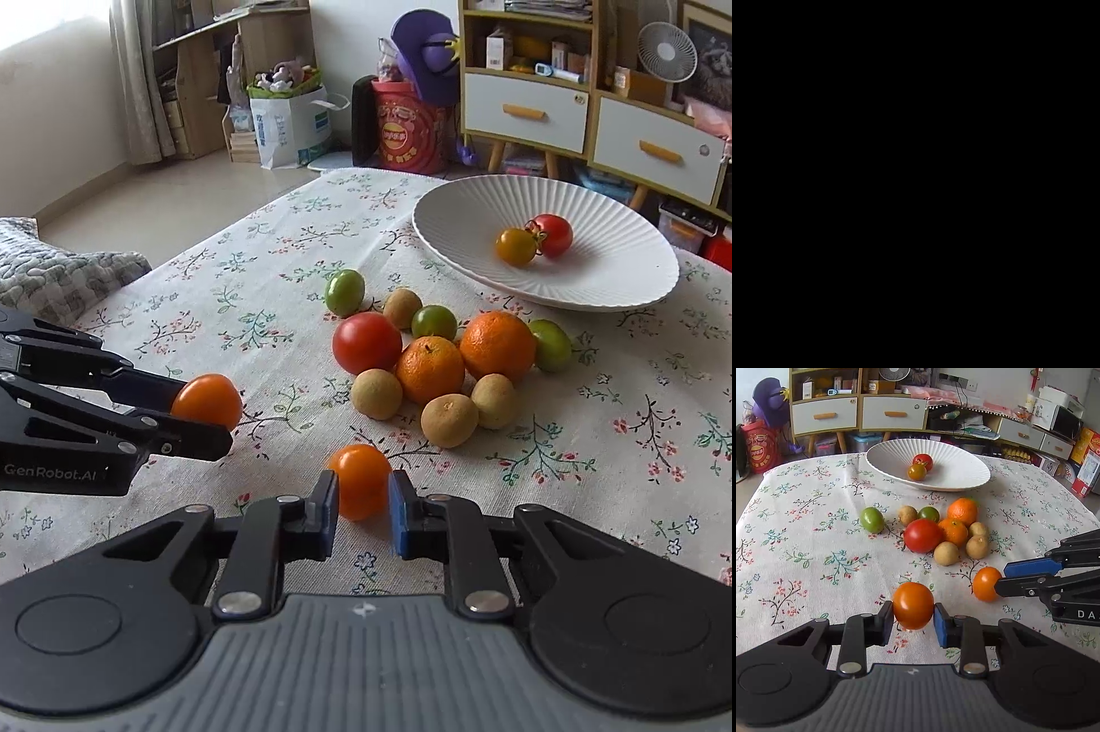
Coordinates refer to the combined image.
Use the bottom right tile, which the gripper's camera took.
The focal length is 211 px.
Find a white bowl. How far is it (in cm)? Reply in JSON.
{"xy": [955, 478], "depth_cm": 33.9}
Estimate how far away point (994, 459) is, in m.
0.48
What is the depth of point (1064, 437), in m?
1.24
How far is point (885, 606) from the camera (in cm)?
13.6
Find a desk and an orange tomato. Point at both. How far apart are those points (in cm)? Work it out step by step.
Desk: at (777, 540), depth: about 22.0 cm
Orange tomato: at (913, 605), depth: about 13.9 cm
Gap across the image: about 17.4 cm
Depth gap = 22.0 - 13.9 = 8.1 cm
Straight-line distance = sqrt(gap across the image^2 + depth gap^2) = sqrt(17.4^2 + 8.1^2) = 19.2 cm
